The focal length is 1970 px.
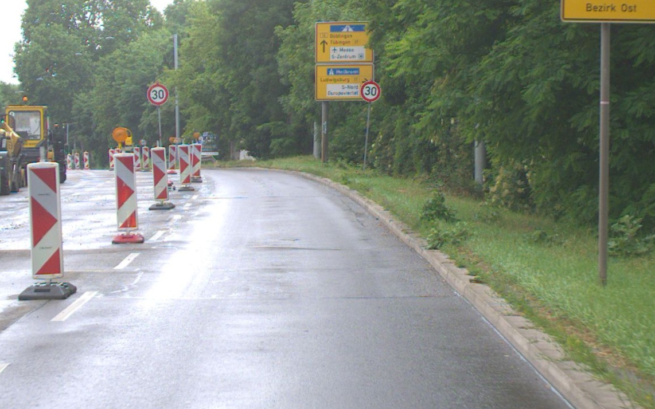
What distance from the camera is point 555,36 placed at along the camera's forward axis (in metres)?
30.7

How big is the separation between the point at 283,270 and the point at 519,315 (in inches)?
247

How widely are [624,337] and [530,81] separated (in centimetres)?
1651

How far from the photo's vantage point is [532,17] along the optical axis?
107 feet

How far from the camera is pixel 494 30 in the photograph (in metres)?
30.6

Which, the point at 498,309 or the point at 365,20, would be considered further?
the point at 365,20

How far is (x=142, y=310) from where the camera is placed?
664 inches

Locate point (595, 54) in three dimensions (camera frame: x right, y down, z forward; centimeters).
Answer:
(391, -218, 2865)

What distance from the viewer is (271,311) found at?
653 inches

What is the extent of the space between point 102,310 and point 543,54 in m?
13.6

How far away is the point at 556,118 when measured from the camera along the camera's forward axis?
2970 cm

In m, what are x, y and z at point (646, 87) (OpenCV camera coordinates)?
(4.85, -1.77, 29.96)

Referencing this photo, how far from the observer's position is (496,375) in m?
12.6

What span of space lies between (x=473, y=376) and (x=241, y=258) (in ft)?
36.0

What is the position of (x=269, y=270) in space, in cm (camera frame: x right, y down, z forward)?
(-62, 71, 2126)

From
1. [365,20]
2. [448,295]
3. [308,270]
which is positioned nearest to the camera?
[448,295]

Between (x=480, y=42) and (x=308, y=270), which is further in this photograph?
(x=480, y=42)

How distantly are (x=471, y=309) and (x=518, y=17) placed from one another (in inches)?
602

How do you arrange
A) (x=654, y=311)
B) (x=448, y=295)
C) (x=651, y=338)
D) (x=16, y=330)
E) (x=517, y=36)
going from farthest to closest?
1. (x=517, y=36)
2. (x=448, y=295)
3. (x=16, y=330)
4. (x=654, y=311)
5. (x=651, y=338)

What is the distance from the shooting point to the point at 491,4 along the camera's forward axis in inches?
1167

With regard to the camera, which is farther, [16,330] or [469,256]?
[469,256]

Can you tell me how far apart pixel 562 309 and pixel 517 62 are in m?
14.9

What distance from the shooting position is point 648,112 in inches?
1120
